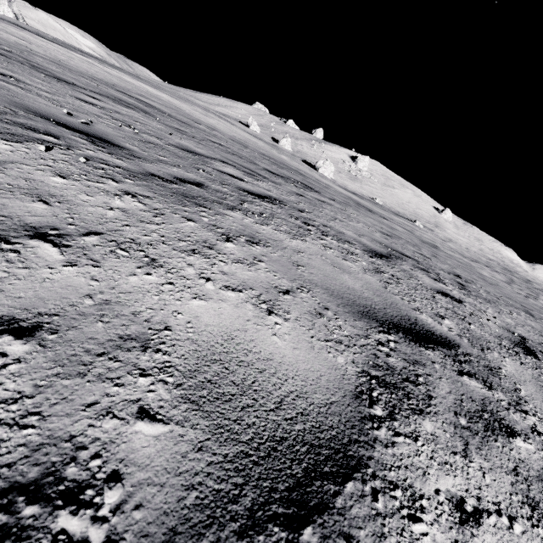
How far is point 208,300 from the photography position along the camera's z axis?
1383 mm

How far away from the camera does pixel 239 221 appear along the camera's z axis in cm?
264

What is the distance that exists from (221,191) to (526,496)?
351cm

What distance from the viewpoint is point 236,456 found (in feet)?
2.72

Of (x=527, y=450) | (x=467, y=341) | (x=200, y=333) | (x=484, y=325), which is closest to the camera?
(x=200, y=333)

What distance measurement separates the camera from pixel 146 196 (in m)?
2.17

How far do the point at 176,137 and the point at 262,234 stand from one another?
5027 mm

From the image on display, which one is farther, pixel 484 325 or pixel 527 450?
pixel 484 325

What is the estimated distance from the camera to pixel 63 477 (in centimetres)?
64

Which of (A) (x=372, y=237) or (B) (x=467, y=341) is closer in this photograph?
(B) (x=467, y=341)

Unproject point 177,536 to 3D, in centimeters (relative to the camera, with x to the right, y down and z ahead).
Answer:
(-22, 62, 63)

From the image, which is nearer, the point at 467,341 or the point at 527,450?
the point at 527,450

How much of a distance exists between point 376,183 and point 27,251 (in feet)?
214

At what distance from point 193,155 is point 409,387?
17.1 ft

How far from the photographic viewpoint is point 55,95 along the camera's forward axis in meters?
4.64

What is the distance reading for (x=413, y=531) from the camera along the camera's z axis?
85 centimetres

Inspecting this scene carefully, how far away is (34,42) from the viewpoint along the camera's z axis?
13188 millimetres

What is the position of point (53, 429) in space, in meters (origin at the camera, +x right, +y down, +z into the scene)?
(-0.57, 0.41, 0.71)

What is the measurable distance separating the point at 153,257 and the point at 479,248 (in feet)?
231

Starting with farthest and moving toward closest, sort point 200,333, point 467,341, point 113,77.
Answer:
point 113,77 > point 467,341 > point 200,333

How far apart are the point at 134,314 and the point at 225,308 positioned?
0.42 metres

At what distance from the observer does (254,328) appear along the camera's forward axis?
4.42 ft

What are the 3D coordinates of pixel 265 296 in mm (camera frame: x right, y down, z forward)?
(-33, 150, 1629)
